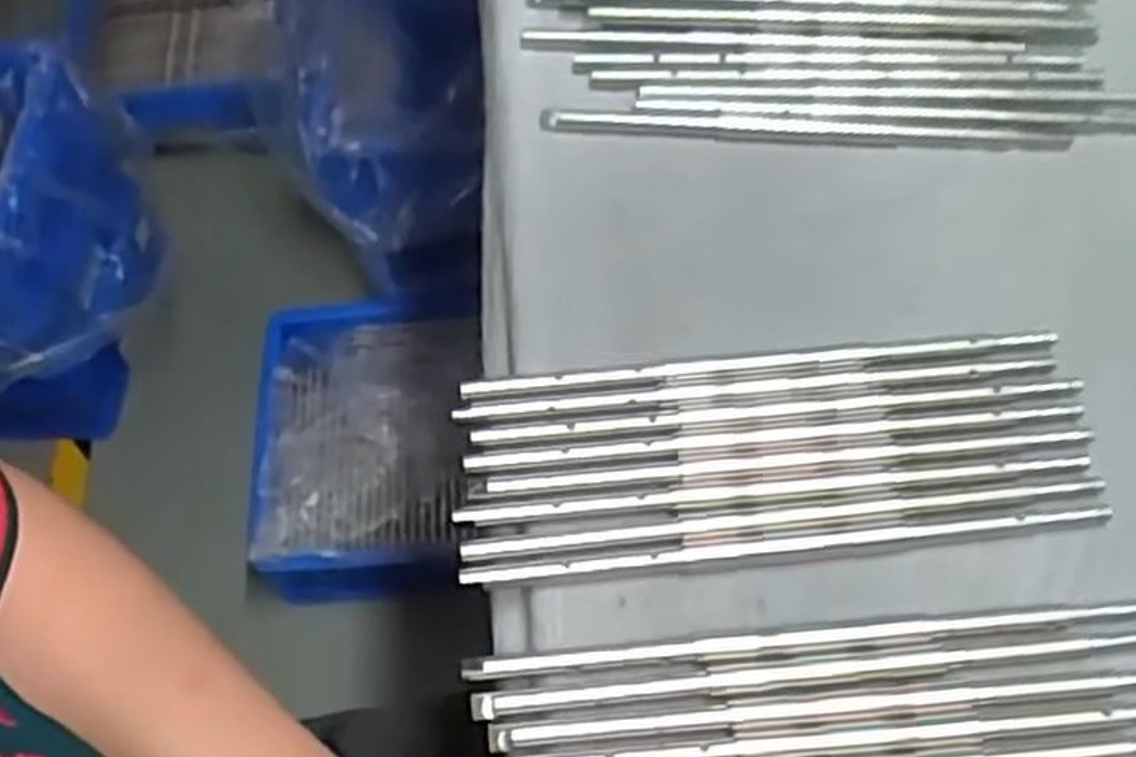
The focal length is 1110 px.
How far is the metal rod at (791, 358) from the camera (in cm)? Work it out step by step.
Edge pixels: (459, 392), (1056, 339)
Real size ≈ 21.7 cm
Size in the image = √((1056 − 459)² + (392 − 339)²) = 599 px
Depth = focal length × real size / size in the image = 1110 × 21.7 / 599 = 40.2 cm
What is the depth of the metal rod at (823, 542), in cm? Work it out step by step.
Edge pixels: (461, 580), (1109, 512)
Real size ≈ 21.5 cm
Size in the image = √((1109 − 461)² + (580 − 512)²) = 652 px
Depth = focal length × real size / size in the image = 1110 × 21.5 / 652 = 36.6 cm
